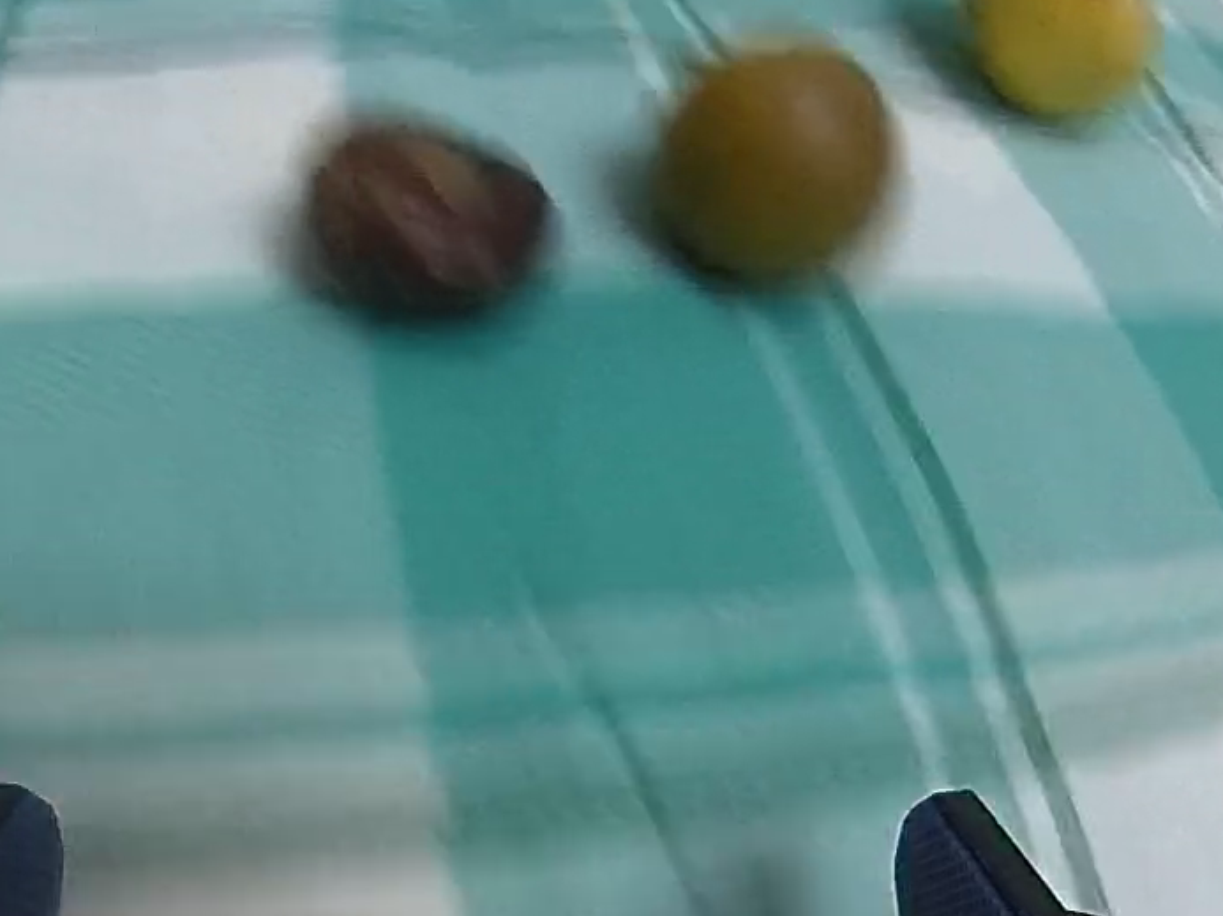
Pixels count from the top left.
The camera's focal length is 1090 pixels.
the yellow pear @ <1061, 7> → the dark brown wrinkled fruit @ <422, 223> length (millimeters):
190
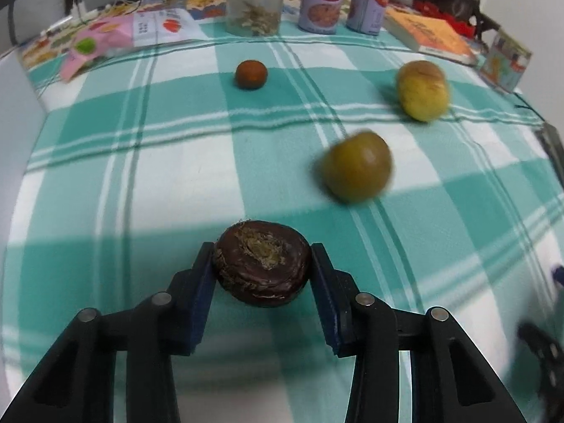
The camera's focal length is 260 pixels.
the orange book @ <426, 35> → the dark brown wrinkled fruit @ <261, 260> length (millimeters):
518
